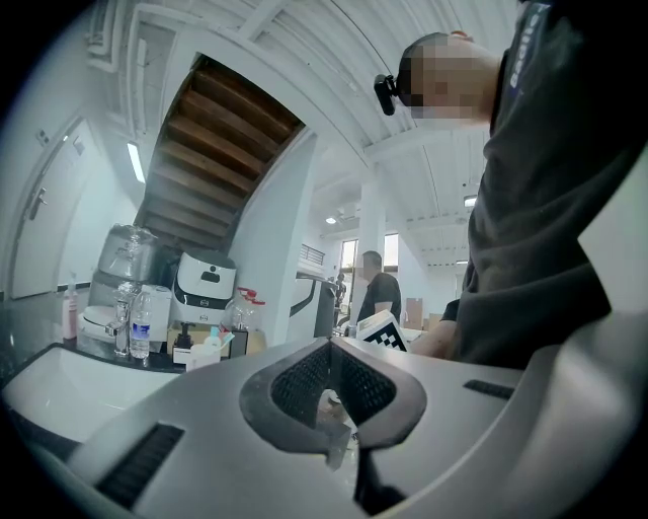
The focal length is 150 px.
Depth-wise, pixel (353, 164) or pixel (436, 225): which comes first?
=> pixel (353, 164)
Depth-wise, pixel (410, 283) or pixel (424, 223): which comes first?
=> pixel (424, 223)
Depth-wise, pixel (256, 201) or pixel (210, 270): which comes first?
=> pixel (210, 270)
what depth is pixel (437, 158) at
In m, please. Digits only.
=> 1.42
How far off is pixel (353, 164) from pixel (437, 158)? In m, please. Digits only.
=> 1.08
